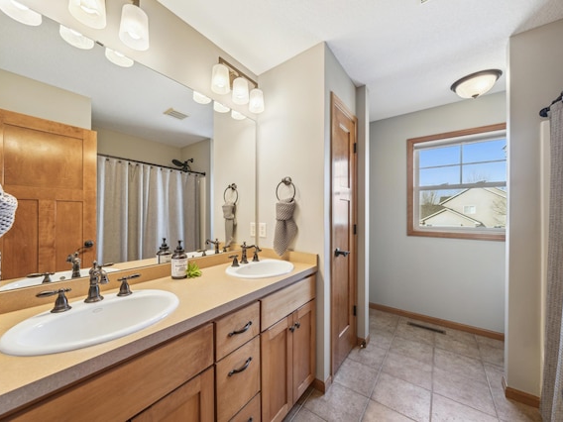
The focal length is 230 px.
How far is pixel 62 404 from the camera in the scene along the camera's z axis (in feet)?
1.77

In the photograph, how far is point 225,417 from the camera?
97cm

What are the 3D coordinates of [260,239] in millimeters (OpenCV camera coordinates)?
(-192, 242, 1944)

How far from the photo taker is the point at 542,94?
154cm

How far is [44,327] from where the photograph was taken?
2.39ft

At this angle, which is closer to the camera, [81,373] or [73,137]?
[81,373]

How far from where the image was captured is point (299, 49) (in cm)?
170

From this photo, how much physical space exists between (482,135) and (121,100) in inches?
126

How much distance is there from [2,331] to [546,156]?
9.00 feet

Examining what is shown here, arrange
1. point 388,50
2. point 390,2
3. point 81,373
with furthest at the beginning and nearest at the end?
point 388,50, point 390,2, point 81,373

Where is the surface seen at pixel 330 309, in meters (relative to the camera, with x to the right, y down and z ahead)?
(0.35, 0.73, 1.72)

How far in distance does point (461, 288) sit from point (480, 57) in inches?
83.9

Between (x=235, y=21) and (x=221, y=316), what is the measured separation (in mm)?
1743

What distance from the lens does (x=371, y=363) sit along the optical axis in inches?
77.7

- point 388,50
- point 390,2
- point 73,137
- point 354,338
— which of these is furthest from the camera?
point 354,338

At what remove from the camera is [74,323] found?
0.81 metres

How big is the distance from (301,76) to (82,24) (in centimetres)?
130

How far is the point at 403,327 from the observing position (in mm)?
2562

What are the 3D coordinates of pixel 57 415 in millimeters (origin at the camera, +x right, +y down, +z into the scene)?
(-551, 503, 534)

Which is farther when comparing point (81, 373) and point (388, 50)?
point (388, 50)

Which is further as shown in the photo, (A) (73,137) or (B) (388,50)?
(B) (388,50)

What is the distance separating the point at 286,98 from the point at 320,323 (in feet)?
5.63

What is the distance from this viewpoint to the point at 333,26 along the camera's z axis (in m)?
1.51
